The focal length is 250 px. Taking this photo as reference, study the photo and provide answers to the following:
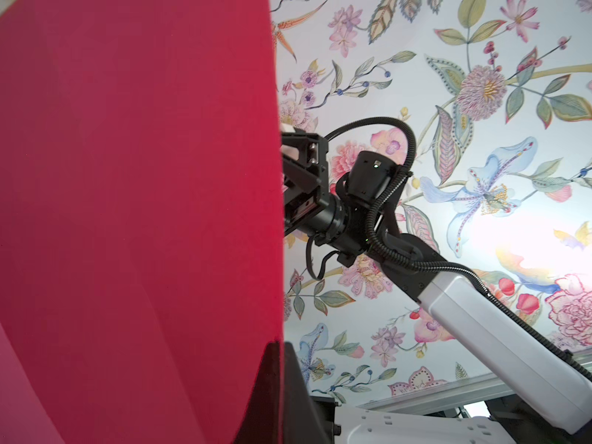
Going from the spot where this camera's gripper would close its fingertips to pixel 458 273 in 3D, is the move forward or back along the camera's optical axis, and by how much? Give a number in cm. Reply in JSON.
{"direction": "forward", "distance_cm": 19.7}

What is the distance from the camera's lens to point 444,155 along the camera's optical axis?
0.570 m

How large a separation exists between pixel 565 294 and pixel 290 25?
828 mm

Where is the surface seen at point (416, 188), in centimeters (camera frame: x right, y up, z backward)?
(27.2, 7.2, -58.6)

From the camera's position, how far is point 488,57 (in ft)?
1.752

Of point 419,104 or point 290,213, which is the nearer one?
point 290,213

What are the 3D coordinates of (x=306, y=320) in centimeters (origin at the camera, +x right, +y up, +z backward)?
(2.3, -23.9, -65.5)

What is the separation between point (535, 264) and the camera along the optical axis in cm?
58.4

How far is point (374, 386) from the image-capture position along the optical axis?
665 mm

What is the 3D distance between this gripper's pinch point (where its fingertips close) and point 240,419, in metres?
0.076

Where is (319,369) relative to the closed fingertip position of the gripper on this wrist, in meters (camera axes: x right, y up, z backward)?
(0.066, -0.317, -0.575)

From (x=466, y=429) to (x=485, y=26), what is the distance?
67.0 cm

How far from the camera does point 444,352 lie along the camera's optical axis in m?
0.634

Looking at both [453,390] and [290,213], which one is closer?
[290,213]

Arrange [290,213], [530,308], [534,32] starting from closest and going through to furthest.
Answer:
[290,213], [534,32], [530,308]

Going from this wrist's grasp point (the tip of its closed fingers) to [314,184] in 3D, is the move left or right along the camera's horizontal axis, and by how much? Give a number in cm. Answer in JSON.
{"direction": "right", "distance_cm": 2.2}

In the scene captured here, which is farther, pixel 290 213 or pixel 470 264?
pixel 470 264

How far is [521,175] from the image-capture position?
561 mm

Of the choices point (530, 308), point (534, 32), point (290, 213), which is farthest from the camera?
point (530, 308)

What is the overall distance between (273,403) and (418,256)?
0.271 meters

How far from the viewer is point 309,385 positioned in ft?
2.233

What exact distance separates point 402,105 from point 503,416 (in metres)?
0.523

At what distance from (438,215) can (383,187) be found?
0.353m

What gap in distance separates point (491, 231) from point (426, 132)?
0.252 m

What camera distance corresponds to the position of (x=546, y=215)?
0.567 metres

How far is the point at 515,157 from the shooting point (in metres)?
0.557

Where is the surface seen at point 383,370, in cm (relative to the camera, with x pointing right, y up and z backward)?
(22.1, -35.3, -65.7)
